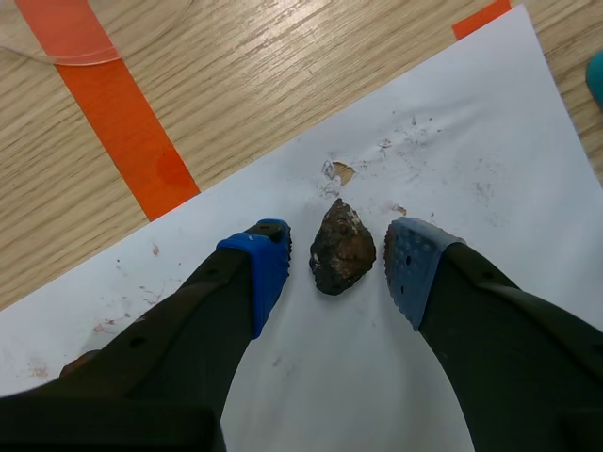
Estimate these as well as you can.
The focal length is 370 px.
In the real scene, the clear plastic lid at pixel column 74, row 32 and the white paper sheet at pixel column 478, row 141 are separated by thirteen centimetres, point to point.
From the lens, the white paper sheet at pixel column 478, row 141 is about twelve centimetres away.
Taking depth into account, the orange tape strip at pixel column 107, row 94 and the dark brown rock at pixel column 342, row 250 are nine centimetres apart.
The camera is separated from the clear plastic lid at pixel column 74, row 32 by twelve centimetres.
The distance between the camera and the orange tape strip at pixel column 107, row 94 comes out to twelve centimetres.
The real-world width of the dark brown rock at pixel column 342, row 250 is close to two centimetres.
